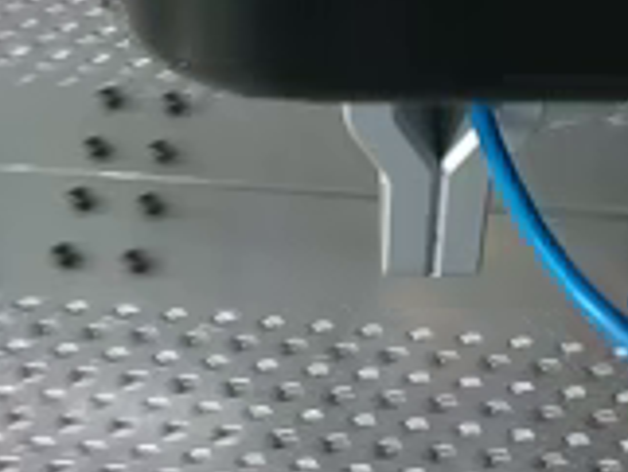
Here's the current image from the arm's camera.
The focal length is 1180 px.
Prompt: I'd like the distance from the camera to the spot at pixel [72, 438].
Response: The spot at pixel [72, 438] sits 17.8 inches from the camera.

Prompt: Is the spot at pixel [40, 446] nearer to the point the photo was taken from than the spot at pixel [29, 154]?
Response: Yes.

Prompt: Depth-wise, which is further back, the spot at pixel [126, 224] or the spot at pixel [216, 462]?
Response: Of the two, the spot at pixel [126, 224] and the spot at pixel [216, 462], the farther is the spot at pixel [126, 224].

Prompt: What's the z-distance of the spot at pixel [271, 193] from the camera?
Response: In this image, the depth of the spot at pixel [271, 193] is roughly 20.4 inches.

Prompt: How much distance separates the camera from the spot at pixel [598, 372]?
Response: The depth of the spot at pixel [598, 372] is 18.3 inches.

